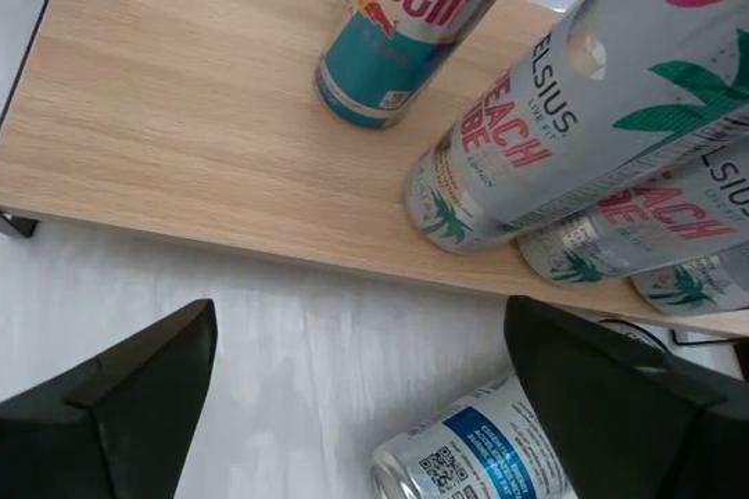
Operator: Operator question: is the carried can near (687,215) on the right of the gripper? True or false?
Robot: true
Operator: Tool tip moves 0.9 in along its heading. Still short of the carried can near (687,215) afterwards? True or false?
Robot: true
Operator: In the tool frame, what's the up/down move from the current aim to the carried can near (687,215) (inches)?
Robot: up: 0.5 in
